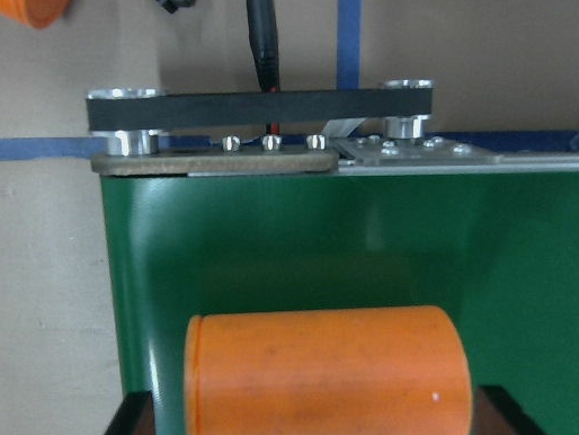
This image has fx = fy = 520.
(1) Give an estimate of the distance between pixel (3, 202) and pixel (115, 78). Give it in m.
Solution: Roughly 0.079 m
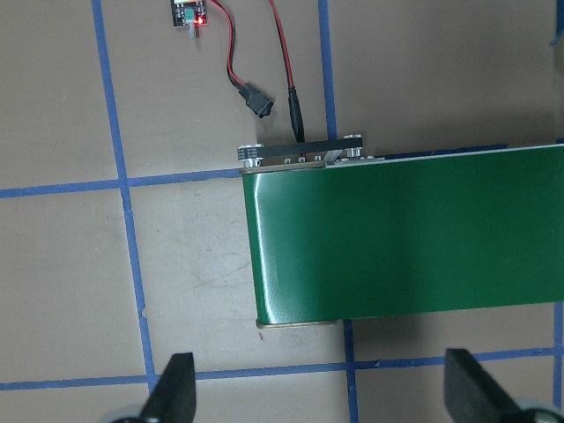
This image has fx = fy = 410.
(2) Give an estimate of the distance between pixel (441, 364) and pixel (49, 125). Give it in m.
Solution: Roughly 0.522 m
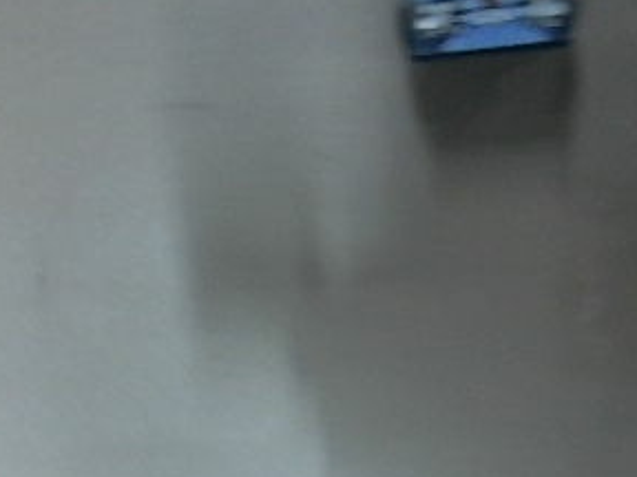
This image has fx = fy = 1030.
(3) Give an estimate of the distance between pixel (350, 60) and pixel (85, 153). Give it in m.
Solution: Roughly 0.064 m
